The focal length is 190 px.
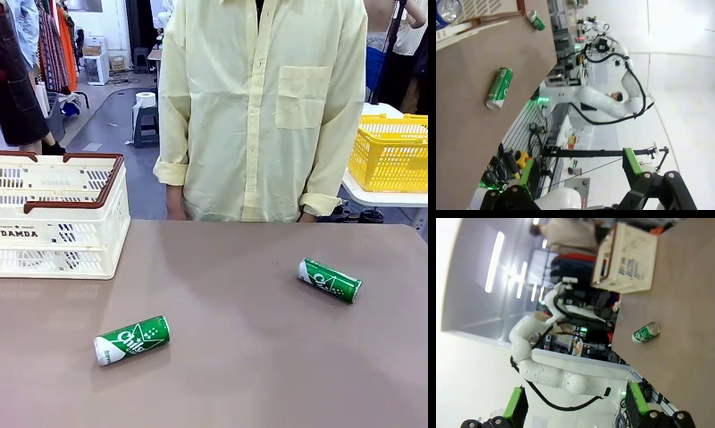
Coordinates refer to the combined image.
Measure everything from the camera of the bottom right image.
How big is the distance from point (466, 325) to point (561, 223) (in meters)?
1.697

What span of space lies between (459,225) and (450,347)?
50.00 inches

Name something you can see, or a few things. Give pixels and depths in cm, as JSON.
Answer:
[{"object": "basket", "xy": [626, 260], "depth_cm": 69.9}, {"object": "green cans", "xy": [646, 333], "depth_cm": 60.9}]

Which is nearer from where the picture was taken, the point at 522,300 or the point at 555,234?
the point at 555,234

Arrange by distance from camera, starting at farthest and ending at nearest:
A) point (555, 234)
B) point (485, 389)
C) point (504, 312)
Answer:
point (504, 312)
point (555, 234)
point (485, 389)

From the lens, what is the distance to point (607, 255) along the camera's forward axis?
3.167 ft

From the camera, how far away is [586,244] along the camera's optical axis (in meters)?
2.046

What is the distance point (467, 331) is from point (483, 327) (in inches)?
16.66

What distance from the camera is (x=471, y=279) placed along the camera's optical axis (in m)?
2.012

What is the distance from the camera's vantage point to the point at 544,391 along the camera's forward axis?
162.5 centimetres

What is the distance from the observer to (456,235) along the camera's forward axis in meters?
1.516

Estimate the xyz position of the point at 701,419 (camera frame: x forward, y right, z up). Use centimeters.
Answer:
(31.5, 28.9, -21.4)

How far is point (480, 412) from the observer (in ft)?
5.241

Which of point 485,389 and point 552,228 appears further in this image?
point 552,228

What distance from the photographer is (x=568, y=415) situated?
5.463ft

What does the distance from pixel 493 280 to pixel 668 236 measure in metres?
2.586

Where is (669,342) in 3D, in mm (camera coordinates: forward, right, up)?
(536, 299, -58)

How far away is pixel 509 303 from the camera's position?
3.380 metres
